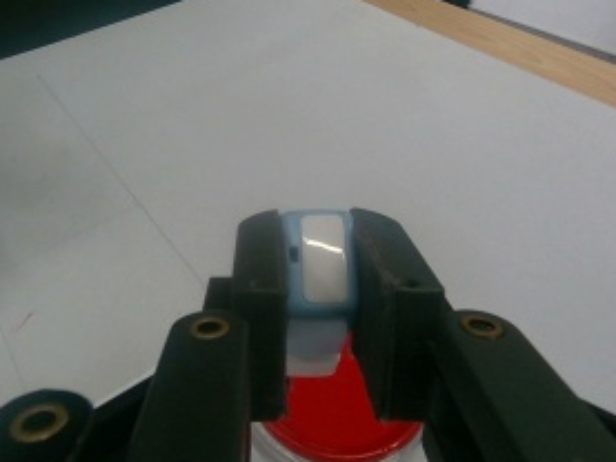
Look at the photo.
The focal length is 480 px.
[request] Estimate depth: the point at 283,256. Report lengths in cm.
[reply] approximately 8.7 cm
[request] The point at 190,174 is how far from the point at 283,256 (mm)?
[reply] approximately 228 mm
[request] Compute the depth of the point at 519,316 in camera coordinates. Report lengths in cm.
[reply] approximately 23.0 cm
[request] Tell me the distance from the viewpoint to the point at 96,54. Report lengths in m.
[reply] approximately 0.403 m
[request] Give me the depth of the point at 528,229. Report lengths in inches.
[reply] approximately 10.5 in
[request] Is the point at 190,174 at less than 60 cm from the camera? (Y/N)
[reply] Y
